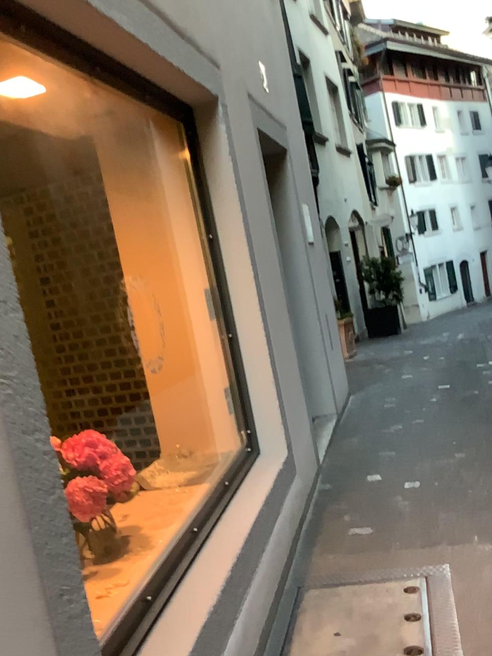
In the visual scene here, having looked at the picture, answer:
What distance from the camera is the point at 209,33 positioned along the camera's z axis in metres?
3.86

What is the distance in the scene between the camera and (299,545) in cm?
359

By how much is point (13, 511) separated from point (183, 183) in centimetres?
268

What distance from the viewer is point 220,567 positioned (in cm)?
259

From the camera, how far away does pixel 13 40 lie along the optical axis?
6.76ft

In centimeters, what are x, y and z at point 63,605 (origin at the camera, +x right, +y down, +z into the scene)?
(-33, 50, 142)

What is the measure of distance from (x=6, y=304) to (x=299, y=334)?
358cm

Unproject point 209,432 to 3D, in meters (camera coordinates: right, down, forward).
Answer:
(-0.18, 0.51, 3.90)

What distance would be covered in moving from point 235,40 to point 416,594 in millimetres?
3108

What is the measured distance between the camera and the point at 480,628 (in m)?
2.59

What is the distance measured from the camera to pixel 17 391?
1.39 m

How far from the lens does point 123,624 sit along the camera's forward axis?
6.97ft

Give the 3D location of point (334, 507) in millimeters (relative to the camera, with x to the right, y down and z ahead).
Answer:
(455, 930, 4108)

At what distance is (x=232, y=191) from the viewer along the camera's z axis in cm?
385

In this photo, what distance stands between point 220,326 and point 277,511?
97 cm

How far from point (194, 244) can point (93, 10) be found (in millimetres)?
1675

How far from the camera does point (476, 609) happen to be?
2.73 m
